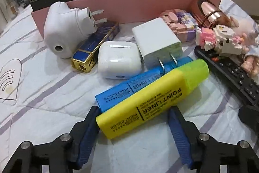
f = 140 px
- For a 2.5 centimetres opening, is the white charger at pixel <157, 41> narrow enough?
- no
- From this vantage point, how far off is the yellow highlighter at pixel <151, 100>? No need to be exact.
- About 10 centimetres.
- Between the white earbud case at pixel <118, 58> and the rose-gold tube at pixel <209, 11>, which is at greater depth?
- That would be the rose-gold tube.
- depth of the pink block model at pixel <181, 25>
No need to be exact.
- 16 centimetres from the camera.
